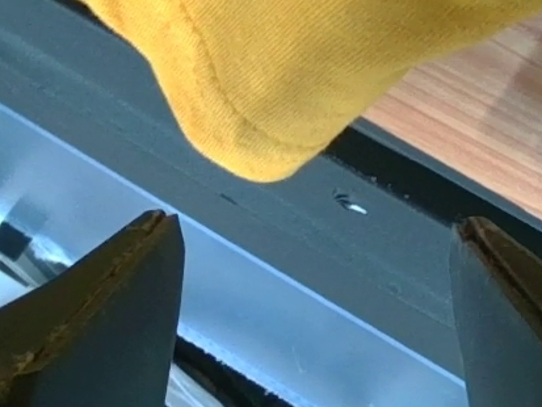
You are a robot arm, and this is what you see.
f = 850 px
Q: How much extra depth does the spot at (386, 121) have over the spot at (528, 265) in m? Format: JSON
A: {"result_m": 0.062}
Q: Guess how far the spot at (51, 213) is from the lens. Measure in m. Format: JSON
A: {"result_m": 0.522}
Q: Tell me if the spot at (519, 338) is nearer to the camera than 0.056 meters. Format: JSON
A: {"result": false}
Q: How much distance separates the camera from the spot at (378, 345) in m? Format: JSON
A: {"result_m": 0.335}
Q: In this picture, how far from the camera is the spot at (269, 84) in m? Format: JSON
A: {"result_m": 0.139}
Q: Give me the depth of the spot at (322, 117). Measure in m. Format: JSON
A: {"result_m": 0.141}
